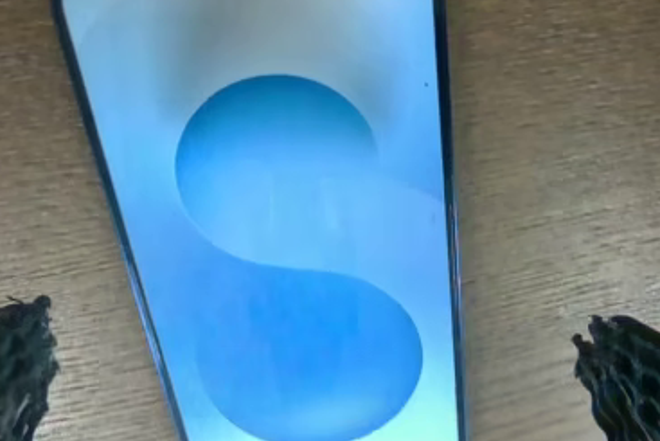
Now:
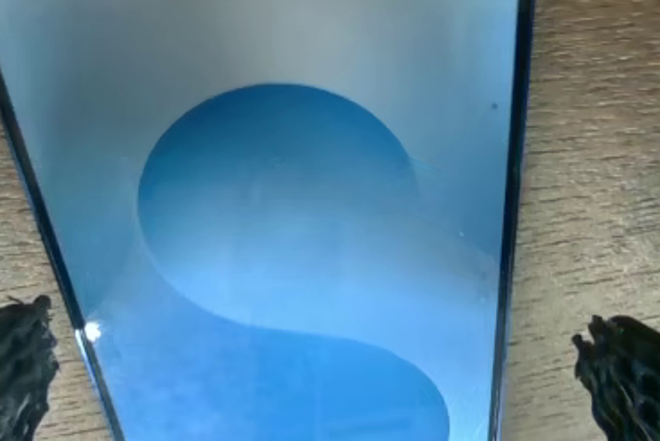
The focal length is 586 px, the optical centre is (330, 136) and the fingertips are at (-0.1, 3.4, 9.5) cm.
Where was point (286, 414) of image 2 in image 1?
[293, 341]
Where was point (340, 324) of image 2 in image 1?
[330, 261]
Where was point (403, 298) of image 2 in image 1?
[376, 238]
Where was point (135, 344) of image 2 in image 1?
[175, 283]
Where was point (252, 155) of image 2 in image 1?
[257, 128]
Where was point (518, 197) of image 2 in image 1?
[458, 157]
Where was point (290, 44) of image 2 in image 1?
[278, 46]
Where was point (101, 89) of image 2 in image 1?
[151, 84]
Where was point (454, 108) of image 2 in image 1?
[398, 88]
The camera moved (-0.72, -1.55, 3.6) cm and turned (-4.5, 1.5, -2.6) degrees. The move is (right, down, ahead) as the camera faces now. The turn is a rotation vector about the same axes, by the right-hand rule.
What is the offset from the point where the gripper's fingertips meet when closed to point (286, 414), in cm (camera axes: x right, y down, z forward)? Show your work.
In image 1: (293, 341)
Lens distortion: small
Without the rotation = (293, 341) rotated by (4.5, -1.5, 2.6) degrees = (271, 289)
Parallax in y = 289 - 414 = -125 px
Pixels from centre = 289 - 136 = 153 px
Depth = (focal length * move down - pixels from centre * move ahead) / parallax = (586 * (-1.55) - 153 * 3.6) / (-125) = (-908.3 - 550.8) / (-125) = -1459.1 / (-125) = 11.7 cm
Right of the camera = (x - centre x) * depth / focal length = (286 - 330) * 11.7 / 586 = -0.9 cm
Down from the camera = (y - centre y) * depth / focal length = (414 - 136) * 11.7 / 586 = 5.6 cm
Offset = (right, down, depth) - fingertips = (-0.9, 5.6, 11.7) - (-0.1, 3.4, 9.5) = (-0.8, 2.2, 2.2) cm
Would the fingertips close on that exact spot? no
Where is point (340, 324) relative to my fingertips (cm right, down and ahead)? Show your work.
In image 1: (330, 261)
Lens distortion: small
Without the rotation = (330, 261) rotated by (4.5, -1.5, 2.6) degrees = (310, 213)
Parallax in y = 213 - 324 = -111 px
Pixels from centre = 213 - 136 = 77 px
Depth = (focal length * move down - pixels from centre * move ahead) / parallax = (586 * (-1.55) - 77 * 3.6) / (-111) = (-908.3 - 277.2) / (-111) = -1185.5 / (-111) = 10.7 cm
Right of the camera = (x - centre x) * depth / focal length = (340 - 330) * 10.7 / 586 = 0.2 cm
Down from the camera = (y - centre y) * depth / focal length = (324 - 136) * 10.7 / 586 = 3.4 cm
Offset = (right, down, depth) - fingertips = (0.2, 3.4, 10.7) - (-0.1, 3.4, 9.5) = (0.3, 0.0, 1.2) cm
Would the fingertips close on that exact spot? maybe
